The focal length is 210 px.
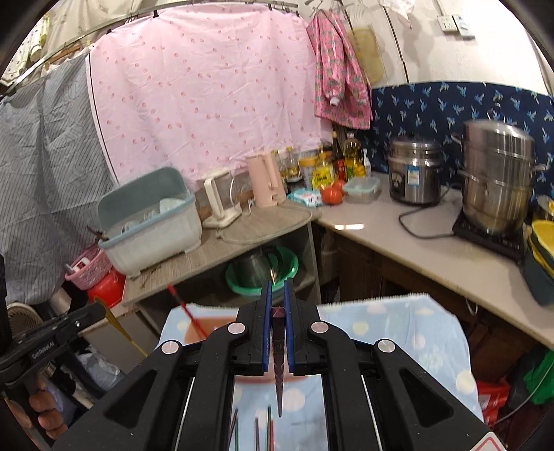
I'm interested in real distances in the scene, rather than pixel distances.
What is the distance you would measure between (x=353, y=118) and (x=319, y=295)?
1.005 meters

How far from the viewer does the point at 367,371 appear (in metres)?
0.060

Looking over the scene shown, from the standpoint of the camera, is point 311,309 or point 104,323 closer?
point 311,309

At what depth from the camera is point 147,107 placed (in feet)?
2.182

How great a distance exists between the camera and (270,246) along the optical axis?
0.953 m

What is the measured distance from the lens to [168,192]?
32.00 inches

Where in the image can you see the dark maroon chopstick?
(278, 364)

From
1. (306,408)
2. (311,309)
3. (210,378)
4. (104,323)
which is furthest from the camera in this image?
(104,323)

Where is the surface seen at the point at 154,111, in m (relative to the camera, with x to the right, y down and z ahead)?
(-0.524, -0.513, 0.689)

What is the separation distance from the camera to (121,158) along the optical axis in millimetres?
704

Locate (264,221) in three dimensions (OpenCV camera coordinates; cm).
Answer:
(-5.7, -5.0, 85.6)

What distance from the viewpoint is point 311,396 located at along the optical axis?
0.299 m

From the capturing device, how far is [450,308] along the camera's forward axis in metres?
0.456

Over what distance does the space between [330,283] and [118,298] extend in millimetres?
1077

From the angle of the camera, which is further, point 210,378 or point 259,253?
point 259,253

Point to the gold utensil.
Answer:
(121,330)

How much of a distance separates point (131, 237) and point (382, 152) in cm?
132.0

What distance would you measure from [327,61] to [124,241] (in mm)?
1226

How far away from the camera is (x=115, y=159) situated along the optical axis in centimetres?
68.8
